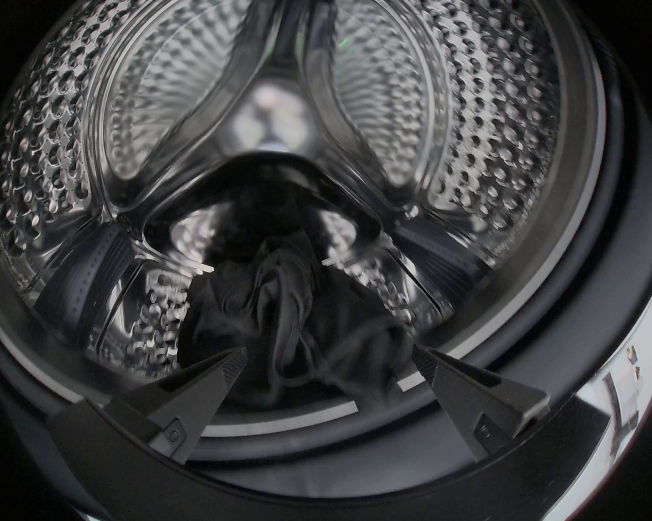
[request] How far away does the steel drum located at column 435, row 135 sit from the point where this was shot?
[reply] 21.6 centimeters
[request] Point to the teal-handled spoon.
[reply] Not visible
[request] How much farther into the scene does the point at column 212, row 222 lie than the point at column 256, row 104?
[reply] 8.6 centimeters
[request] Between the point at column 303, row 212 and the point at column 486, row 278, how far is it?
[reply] 22.8 centimeters
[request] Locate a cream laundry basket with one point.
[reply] Not visible
